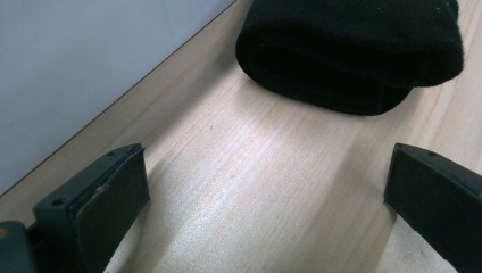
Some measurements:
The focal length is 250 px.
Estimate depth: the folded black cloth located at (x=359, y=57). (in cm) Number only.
8.0
